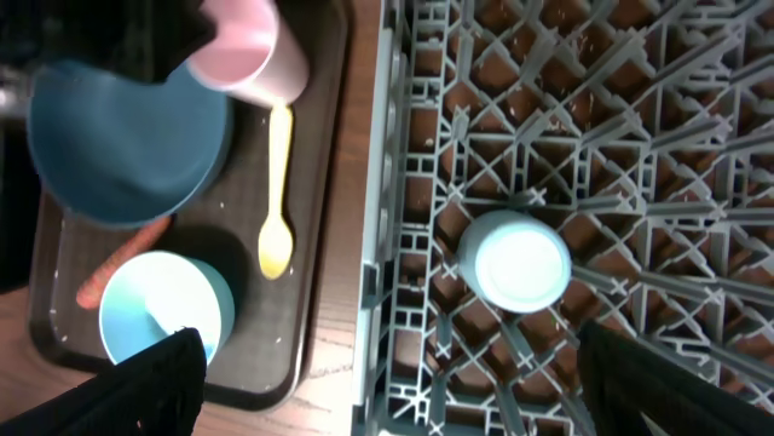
To line up with the black tray @ (x=254, y=373), the gripper should sidestep left.
Direction to move the gripper sideways, toward the pink cup @ (x=250, y=66): left.
To come in line with the gripper, the spoon @ (x=275, y=236) has to travel across the image to the right.
